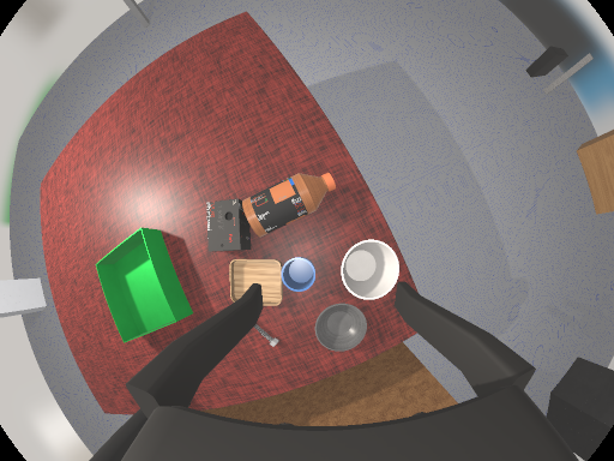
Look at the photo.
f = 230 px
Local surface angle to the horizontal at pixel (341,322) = 0°
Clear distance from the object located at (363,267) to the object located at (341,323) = 31 millimetres
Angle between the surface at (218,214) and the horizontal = 1°
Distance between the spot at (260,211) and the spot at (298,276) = 132 millimetres
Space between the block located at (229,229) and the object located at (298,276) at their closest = 72 millimetres
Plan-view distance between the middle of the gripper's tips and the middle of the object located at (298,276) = 39 millimetres
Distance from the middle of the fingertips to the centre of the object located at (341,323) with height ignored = 106 millimetres
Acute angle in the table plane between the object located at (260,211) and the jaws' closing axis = 25°
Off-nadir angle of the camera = 5°
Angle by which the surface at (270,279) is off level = 0°
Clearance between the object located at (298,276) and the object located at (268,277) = 8 millimetres
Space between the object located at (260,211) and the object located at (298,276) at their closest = 54 millimetres
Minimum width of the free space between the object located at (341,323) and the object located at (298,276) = 49 millimetres
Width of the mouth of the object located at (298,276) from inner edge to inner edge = 46 millimetres
